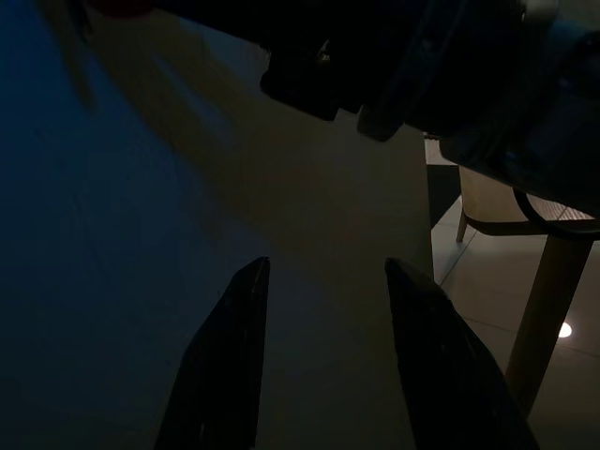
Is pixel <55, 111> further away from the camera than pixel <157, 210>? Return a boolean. false
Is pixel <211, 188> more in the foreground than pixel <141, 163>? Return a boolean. false
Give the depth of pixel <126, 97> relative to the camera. approx. 6.7 in
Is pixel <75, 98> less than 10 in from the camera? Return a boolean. true
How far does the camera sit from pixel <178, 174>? approx. 7.7 in
